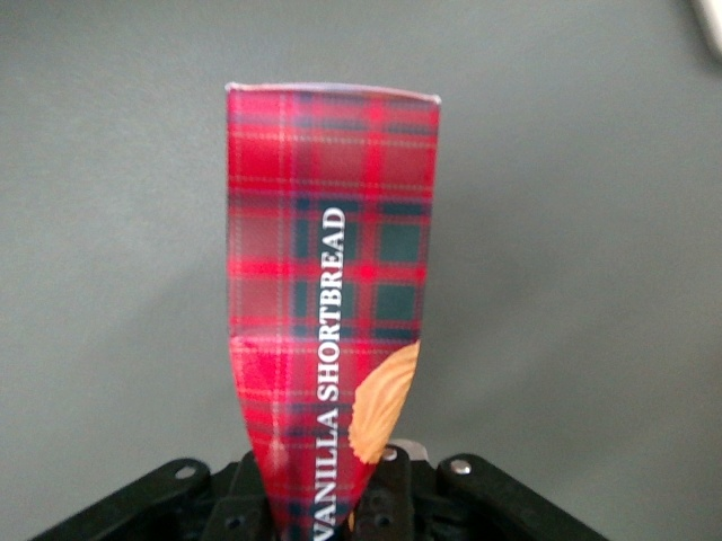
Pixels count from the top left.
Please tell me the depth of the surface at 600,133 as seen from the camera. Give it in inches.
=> Approximately 12.5 inches
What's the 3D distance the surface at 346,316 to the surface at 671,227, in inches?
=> Approximately 14.1 inches
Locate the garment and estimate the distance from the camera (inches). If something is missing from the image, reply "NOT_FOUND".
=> NOT_FOUND
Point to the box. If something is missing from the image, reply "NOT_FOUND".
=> 326,294
